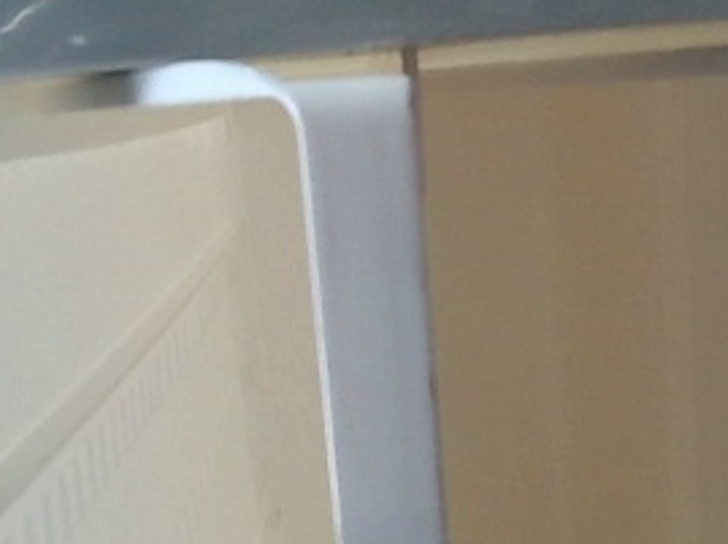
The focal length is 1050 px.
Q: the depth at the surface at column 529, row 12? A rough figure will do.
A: The depth of the surface at column 529, row 12 is 12 centimetres.
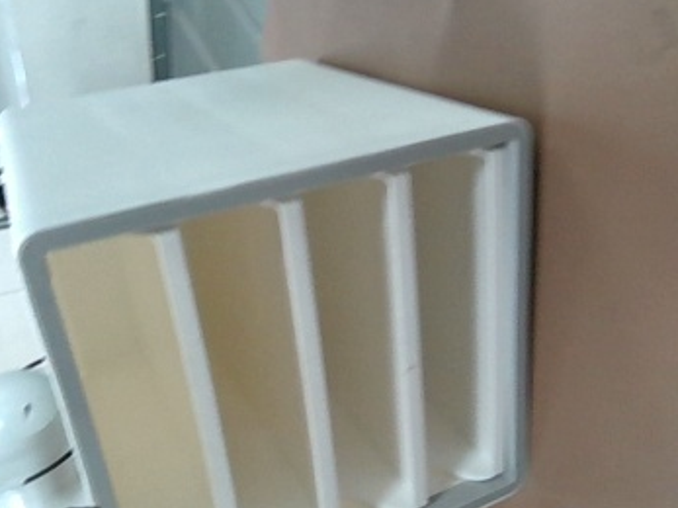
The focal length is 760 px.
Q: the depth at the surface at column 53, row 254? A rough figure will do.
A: The depth of the surface at column 53, row 254 is 38 centimetres.
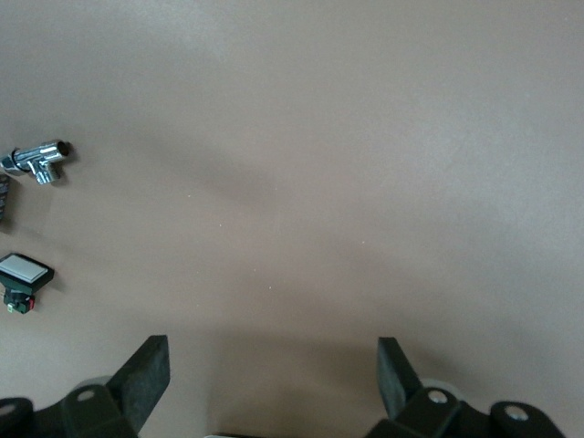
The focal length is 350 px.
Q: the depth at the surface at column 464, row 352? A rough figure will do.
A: The depth of the surface at column 464, row 352 is 39 centimetres.
